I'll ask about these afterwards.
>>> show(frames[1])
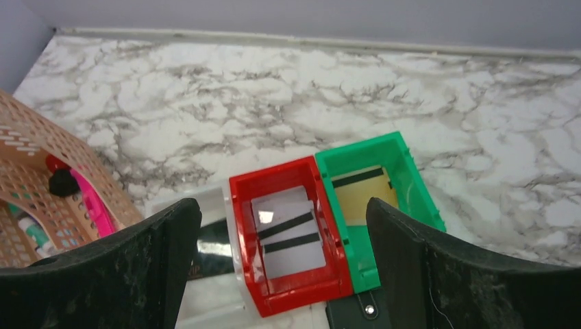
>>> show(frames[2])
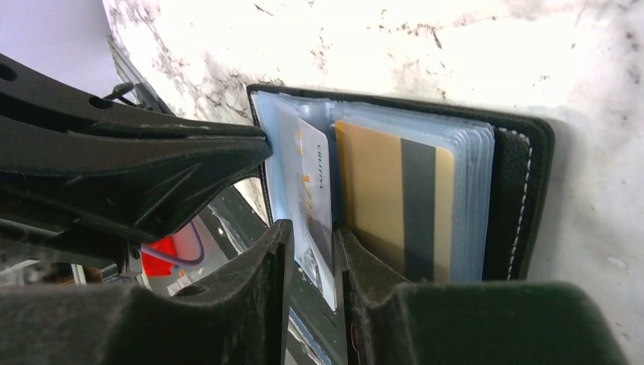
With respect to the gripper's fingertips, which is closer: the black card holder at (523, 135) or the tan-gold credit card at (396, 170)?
The tan-gold credit card
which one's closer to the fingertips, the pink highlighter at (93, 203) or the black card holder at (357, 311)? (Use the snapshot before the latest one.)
The black card holder
